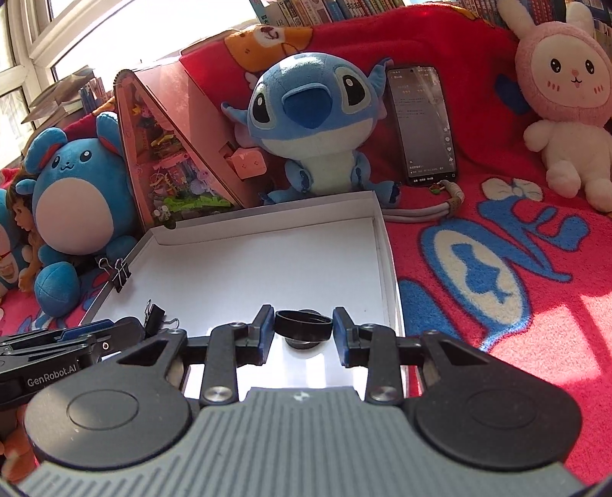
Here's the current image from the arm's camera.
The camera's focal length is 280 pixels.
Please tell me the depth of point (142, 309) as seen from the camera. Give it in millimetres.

About 271 mm

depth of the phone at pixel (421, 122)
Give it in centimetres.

About 32.5 cm

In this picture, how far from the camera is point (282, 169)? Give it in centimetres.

About 33.8 cm

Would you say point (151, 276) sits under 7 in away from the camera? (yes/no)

No

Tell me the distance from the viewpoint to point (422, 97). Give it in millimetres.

About 315 mm

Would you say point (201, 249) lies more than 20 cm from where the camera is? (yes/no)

Yes

